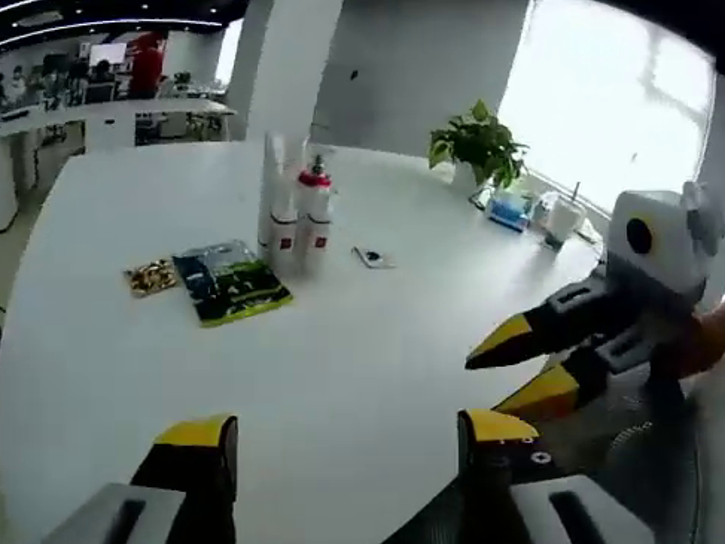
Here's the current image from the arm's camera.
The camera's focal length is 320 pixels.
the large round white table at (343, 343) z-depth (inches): 12.7
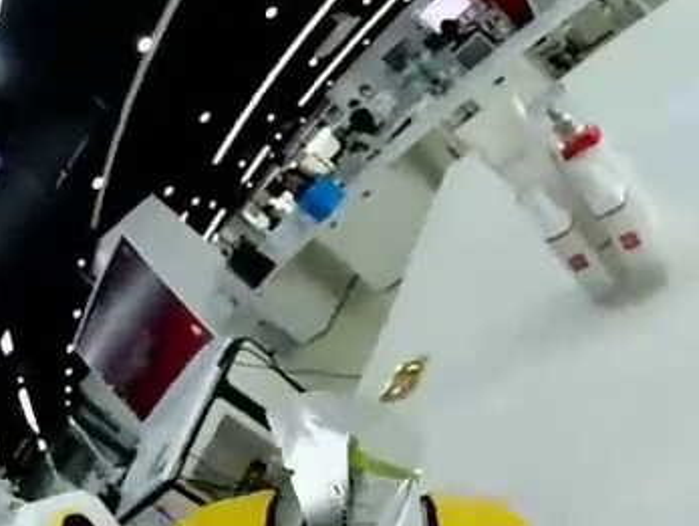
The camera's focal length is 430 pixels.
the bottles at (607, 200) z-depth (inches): 10.1
